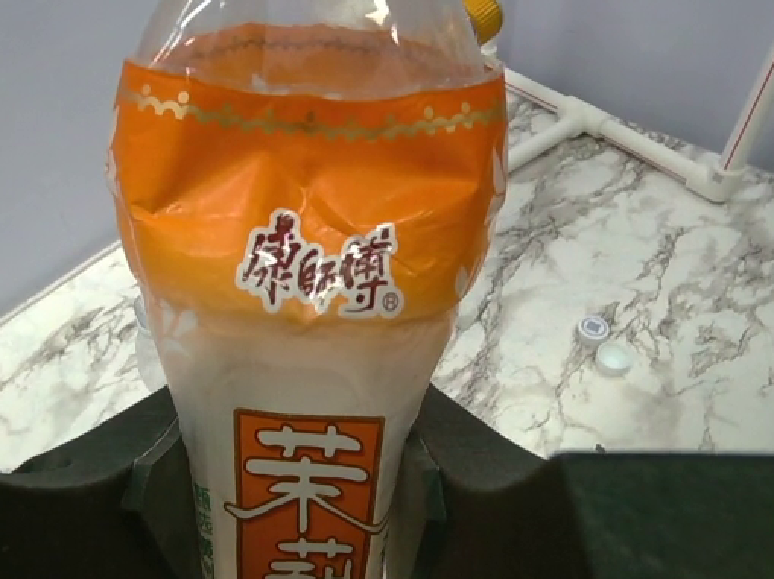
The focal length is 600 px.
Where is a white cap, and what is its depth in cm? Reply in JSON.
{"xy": [613, 359], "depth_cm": 56.7}
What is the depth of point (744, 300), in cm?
60.0
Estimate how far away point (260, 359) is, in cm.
7.5
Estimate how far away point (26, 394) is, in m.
0.616
